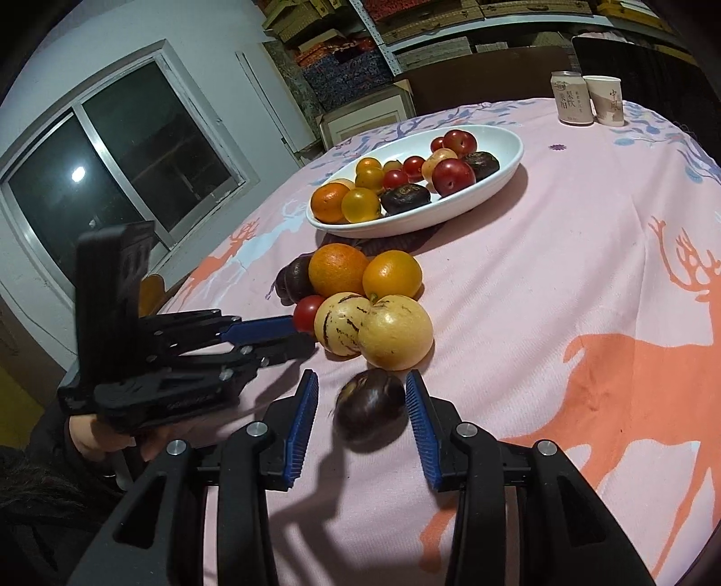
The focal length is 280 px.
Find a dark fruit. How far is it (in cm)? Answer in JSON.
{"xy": [371, 399], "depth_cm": 11.7}
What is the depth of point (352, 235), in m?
0.235
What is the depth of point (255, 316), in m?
0.267
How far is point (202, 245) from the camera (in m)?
1.209
